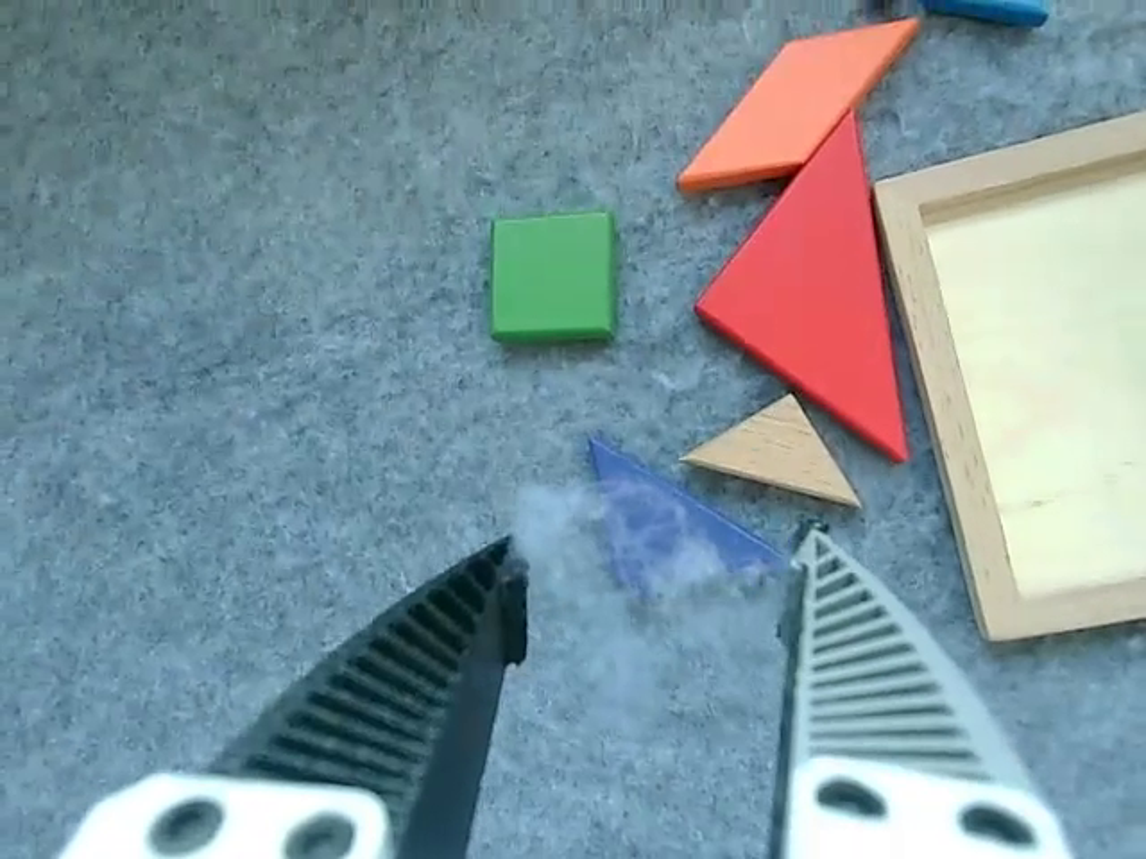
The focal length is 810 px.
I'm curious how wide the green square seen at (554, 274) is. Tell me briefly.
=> The physical width of the green square seen at (554, 274) comes out to 3.6 cm.
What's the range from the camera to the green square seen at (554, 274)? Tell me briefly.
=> The green square seen at (554, 274) lies at roughly 22.4 cm from the camera.
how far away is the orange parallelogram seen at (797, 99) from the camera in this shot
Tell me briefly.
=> The distance between the lens and the orange parallelogram seen at (797, 99) is 21.7 cm.
